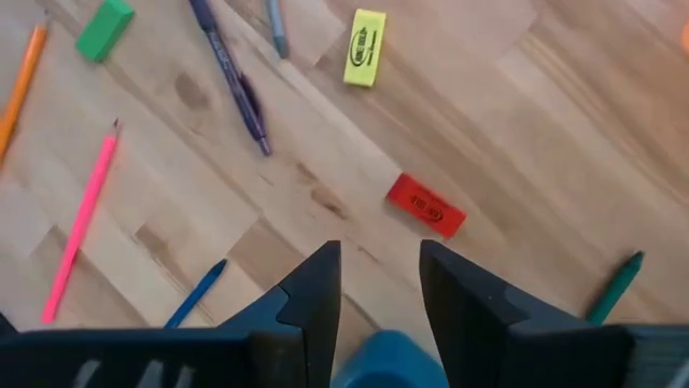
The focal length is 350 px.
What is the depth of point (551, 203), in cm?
22.0
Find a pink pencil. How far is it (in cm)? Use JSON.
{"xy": [81, 220], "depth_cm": 27.3}
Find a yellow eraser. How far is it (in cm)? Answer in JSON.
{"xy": [365, 46], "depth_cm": 22.8}
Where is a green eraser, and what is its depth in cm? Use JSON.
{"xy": [103, 29], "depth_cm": 25.9}
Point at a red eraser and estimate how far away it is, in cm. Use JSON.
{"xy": [427, 205], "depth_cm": 22.8}
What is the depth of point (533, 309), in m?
0.065
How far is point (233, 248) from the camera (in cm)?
25.5
